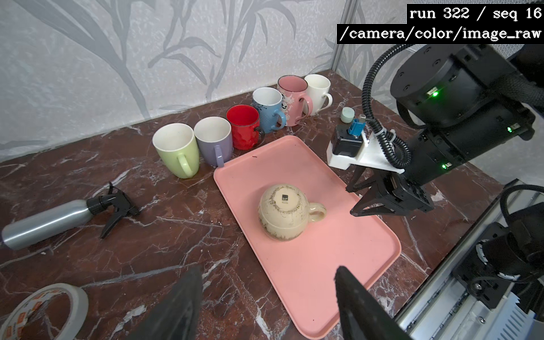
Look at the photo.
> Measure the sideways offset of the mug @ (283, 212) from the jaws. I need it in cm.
Right 2.6 centimeters
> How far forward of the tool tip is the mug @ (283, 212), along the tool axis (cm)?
20.3 centimeters
